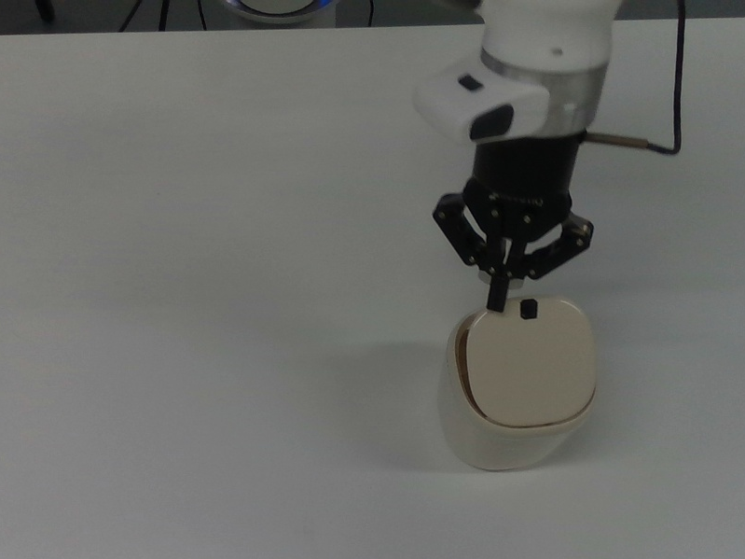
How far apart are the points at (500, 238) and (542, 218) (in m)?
0.037
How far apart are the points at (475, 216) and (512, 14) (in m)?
0.171
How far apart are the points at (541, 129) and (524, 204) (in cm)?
8.5
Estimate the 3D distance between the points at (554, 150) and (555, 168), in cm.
1.6
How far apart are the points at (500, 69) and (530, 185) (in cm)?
8.9
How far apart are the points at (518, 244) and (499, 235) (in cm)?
1.7
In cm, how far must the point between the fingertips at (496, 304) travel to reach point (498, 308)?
1.2
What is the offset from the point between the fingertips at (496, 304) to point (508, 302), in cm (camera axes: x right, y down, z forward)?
0.8, -0.1, -1.3
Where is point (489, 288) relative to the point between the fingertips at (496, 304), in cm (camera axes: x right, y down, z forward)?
-0.9, -1.3, -1.6
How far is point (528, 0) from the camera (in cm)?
52.1
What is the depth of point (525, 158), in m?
0.593
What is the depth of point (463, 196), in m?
0.661
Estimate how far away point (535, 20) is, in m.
0.527
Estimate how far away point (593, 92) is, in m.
0.564
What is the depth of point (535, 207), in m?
0.643
